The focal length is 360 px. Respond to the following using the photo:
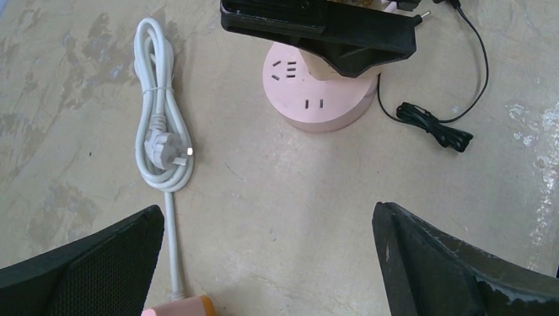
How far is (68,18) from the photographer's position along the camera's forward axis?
471 mm

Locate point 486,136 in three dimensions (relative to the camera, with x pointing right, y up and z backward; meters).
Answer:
(0.168, 0.018, -0.285)

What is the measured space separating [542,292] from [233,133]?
31.6 centimetres

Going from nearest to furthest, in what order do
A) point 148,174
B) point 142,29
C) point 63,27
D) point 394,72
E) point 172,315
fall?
1. point 172,315
2. point 394,72
3. point 148,174
4. point 142,29
5. point 63,27

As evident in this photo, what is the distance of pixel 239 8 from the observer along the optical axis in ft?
0.52

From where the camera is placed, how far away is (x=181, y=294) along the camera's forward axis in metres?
0.34

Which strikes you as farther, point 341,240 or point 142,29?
point 142,29

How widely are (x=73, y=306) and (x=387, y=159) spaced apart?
265 millimetres

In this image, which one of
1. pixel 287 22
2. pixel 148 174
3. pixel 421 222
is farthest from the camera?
pixel 148 174

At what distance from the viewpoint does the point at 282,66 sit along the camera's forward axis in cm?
32.4

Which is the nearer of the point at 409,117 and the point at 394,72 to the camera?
the point at 409,117

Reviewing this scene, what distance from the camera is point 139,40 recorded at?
376 millimetres

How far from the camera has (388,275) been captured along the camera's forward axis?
0.13 meters

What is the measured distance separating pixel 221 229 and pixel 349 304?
0.13m

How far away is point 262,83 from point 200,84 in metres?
0.07

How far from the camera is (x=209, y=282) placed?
1.096ft

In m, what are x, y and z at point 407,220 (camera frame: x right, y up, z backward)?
(0.042, -0.020, -0.116)

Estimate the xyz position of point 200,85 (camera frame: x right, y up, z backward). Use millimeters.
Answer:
(-83, 77, -383)

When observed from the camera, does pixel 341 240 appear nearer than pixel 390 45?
No

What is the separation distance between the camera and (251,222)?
0.33 meters

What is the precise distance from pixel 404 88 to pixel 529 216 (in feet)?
0.46

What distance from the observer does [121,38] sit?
433 mm

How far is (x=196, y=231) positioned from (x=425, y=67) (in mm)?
259
